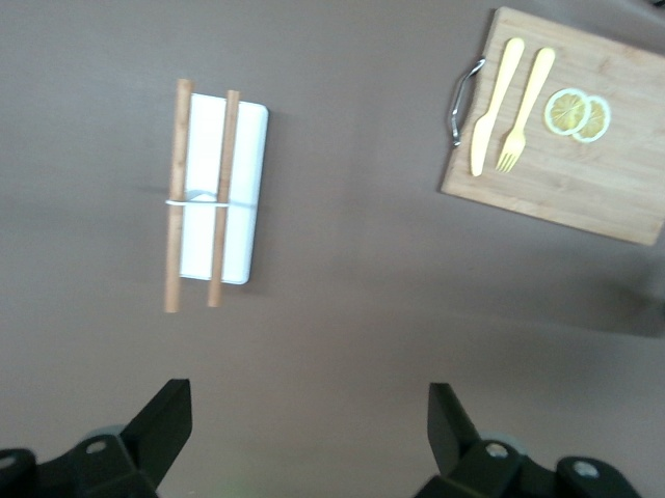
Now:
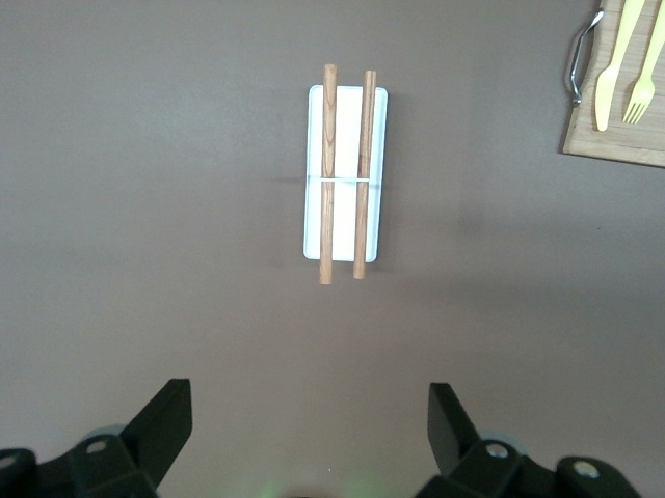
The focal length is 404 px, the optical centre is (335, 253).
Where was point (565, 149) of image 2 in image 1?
[443, 189]
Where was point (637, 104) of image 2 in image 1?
[509, 154]
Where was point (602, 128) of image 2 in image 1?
[476, 173]
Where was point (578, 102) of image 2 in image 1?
[456, 144]
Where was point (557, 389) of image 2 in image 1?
[421, 419]
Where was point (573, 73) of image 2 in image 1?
[454, 115]
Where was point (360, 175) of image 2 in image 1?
[218, 200]
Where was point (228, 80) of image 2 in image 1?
[91, 73]
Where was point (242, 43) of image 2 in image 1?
[110, 33]
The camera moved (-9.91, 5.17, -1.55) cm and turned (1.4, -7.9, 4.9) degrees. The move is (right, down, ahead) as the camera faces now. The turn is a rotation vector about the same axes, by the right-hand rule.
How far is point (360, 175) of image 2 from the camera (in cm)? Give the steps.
Same point in image 1: (218, 200)
Lens distortion: small
Without the rotation = (218, 200) rotated by (-1.4, 7.9, -4.9) degrees = (273, 219)
Shift in x = 273 - 360 = -87 px
Pixels from centre = 273 - 335 = -62 px
Depth = (focal length * move right - pixels from centre * move ahead) / shift = (404 * (-9.91) - (-62) * (-1.55)) / (-87) = (-4003.64 - 96.1) / (-87) = -4099.74 / (-87) = 47.1 cm
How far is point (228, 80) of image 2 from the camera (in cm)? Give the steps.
Same point in image 1: (91, 73)
Lens distortion: small
Without the rotation = (91, 73) rotated by (-1.4, 7.9, -4.9) degrees = (151, 114)
Shift in x = 151 - 228 = -77 px
Pixels from centre = 151 - 335 = -184 px
Depth = (focal length * move right - pixels from centre * move ahead) / shift = (404 * (-9.91) - (-184) * (-1.55)) / (-77) = (-4003.64 - 285.2) / (-77) = -4288.84 / (-77) = 55.7 cm
